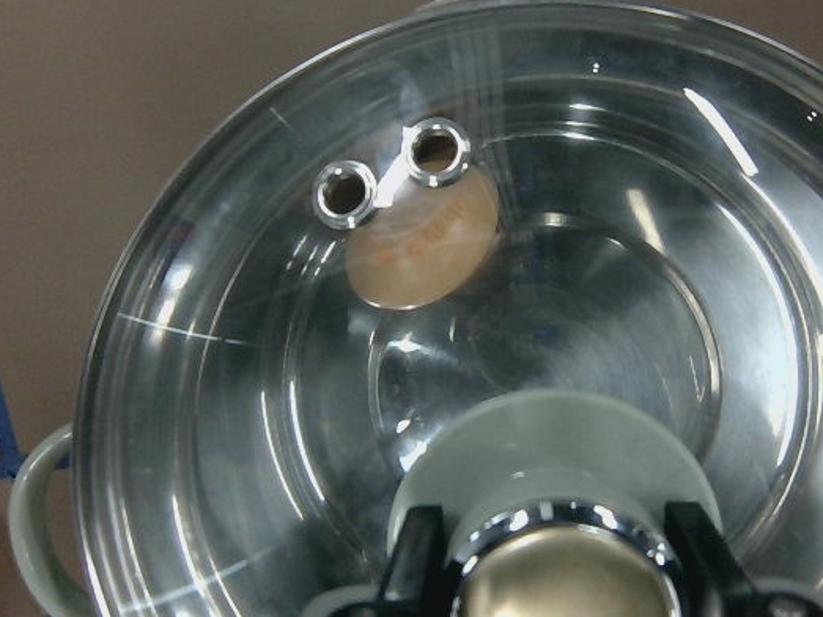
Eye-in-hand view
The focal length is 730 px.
how far from the tan egg at pixel x=422, y=247 are the gripper tips right now
[A] 12 centimetres [B] 23 centimetres
A
